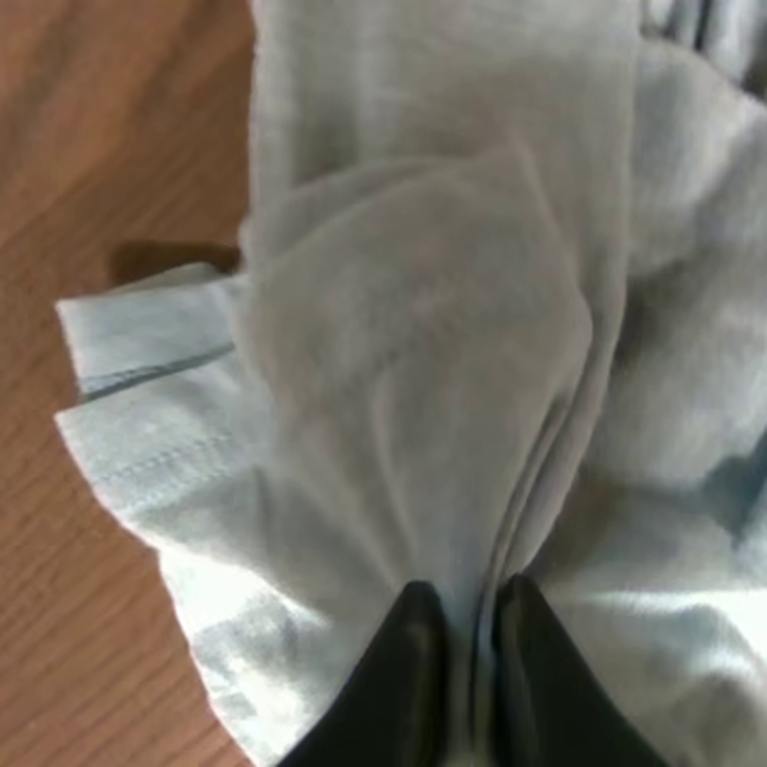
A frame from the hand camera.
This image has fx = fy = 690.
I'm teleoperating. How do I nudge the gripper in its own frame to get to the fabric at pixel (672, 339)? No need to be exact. Right 3 centimeters, up 3 centimeters, forward 4 centimeters.
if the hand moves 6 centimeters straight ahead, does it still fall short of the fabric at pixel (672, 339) No.
